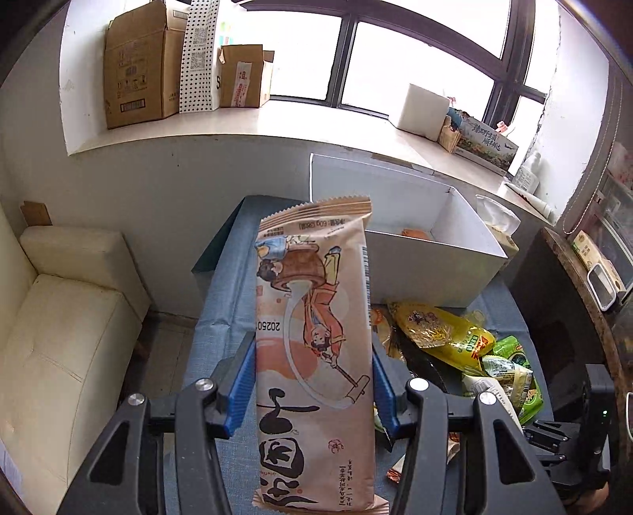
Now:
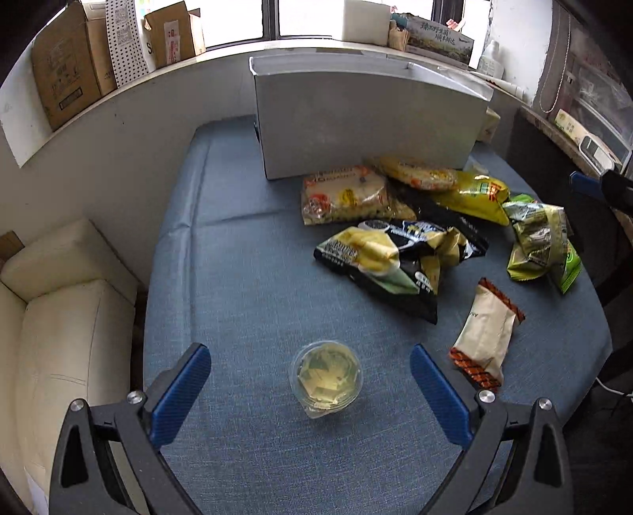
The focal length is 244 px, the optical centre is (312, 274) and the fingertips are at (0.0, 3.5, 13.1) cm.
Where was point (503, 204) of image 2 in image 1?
[483, 358]
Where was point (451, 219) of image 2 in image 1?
[431, 372]
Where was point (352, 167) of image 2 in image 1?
[371, 309]
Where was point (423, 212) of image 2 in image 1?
[413, 360]
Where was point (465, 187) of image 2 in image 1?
[457, 340]
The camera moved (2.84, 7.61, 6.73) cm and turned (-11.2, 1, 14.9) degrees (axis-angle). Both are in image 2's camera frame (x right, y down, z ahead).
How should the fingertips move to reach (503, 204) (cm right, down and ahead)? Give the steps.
In image 1: (483, 358)
Lens distortion: too large to triangulate
Depth by eye ≈ 20.1 cm
Right of the camera ≈ 21.2 cm
Down from the camera ≈ -7.8 cm
Offset = (right, down, depth) - fingertips = (21.2, -7.8, 20.1) - (0.0, 3.5, 13.1) = (21.2, -11.3, 7.0) cm
Between the fingers? no
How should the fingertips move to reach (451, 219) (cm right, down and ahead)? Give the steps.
In image 1: (431, 372)
Lens distortion: too large to triangulate
Depth by eye ≈ 18.3 cm
Right of the camera ≈ 12.1 cm
Down from the camera ≈ -4.8 cm
Offset = (right, down, depth) - fingertips = (12.1, -4.8, 18.3) - (0.0, 3.5, 13.1) = (12.1, -8.3, 5.2) cm
Between the fingers? no
